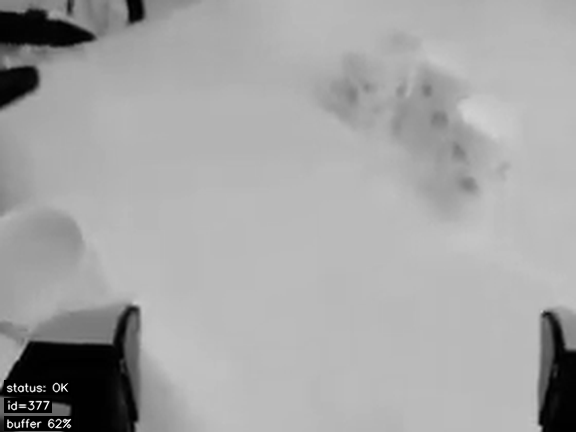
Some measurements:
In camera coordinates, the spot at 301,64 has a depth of 51 centimeters.
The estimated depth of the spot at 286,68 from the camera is 50 centimeters.
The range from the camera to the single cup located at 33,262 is 20 centimeters.
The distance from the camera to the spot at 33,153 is 40 centimeters.
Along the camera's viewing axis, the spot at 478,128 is 27 centimeters out.
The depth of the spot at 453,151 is 30 centimeters.
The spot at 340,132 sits 41 centimeters from the camera.
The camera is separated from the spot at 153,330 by 27 centimeters.
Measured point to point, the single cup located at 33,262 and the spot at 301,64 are 40 centimeters apart.
